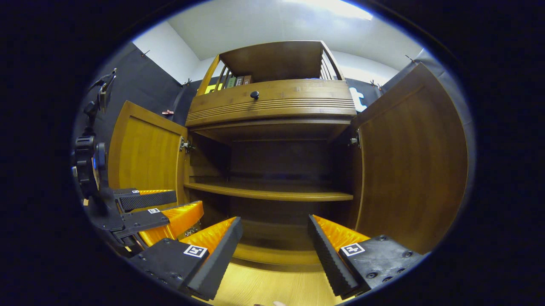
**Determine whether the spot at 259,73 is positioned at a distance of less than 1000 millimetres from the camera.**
yep

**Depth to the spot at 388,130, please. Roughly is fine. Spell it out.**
one hundred seventy-one millimetres

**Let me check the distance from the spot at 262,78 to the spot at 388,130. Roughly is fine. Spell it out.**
eight hundred fifty-four millimetres

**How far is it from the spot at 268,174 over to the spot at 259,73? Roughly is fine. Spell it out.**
seven hundred fifteen millimetres

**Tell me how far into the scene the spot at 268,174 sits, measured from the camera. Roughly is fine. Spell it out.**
six hundred thirty-nine millimetres

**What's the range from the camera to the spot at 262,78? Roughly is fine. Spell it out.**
seven hundred seventy-three millimetres

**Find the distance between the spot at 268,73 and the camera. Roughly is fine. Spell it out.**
seven hundred twenty millimetres

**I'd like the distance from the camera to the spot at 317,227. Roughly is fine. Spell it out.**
one hundred twelve millimetres

